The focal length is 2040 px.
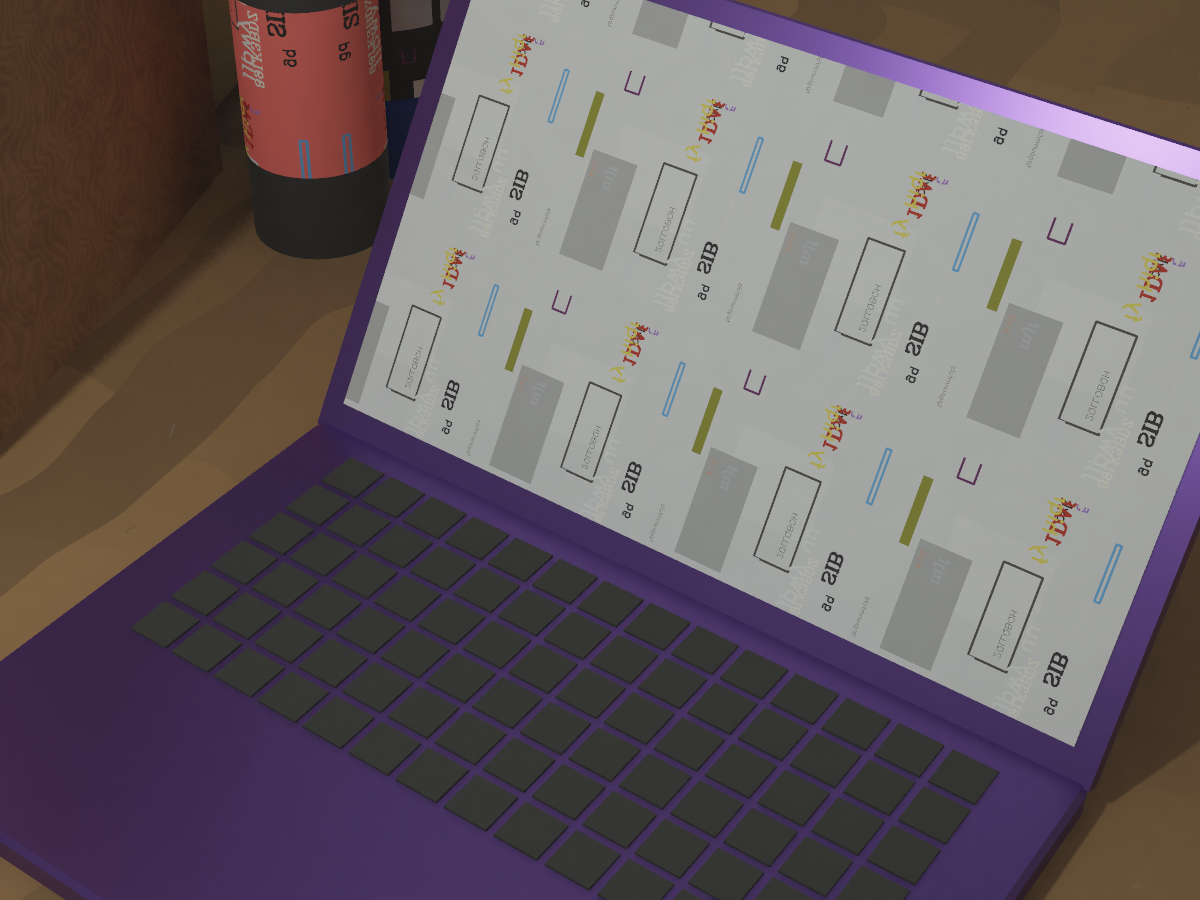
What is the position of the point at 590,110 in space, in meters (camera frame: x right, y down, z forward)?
(-0.003, -0.118, 0.709)

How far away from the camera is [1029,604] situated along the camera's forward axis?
0.635 meters

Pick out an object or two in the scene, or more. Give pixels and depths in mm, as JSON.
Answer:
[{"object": "laptop", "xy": [666, 501], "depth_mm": 696}]

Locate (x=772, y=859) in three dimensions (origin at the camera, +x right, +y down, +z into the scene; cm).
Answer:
(5.1, 12.1, 60.2)

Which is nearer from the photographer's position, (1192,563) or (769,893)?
(769,893)

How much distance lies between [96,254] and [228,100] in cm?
18.1

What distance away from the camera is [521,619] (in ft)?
2.236

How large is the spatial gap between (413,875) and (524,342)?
20.7 cm

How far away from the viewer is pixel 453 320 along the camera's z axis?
0.737 meters

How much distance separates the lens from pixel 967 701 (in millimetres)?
645

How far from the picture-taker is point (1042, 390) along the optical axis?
63.2 cm

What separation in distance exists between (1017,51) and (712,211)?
39.9 centimetres

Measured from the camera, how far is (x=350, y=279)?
86.2cm

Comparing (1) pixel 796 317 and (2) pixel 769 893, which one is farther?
(1) pixel 796 317

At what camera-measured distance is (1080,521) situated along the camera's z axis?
627 millimetres

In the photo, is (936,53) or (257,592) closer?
(257,592)

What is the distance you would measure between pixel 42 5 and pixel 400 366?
186 mm

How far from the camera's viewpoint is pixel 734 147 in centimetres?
68.3
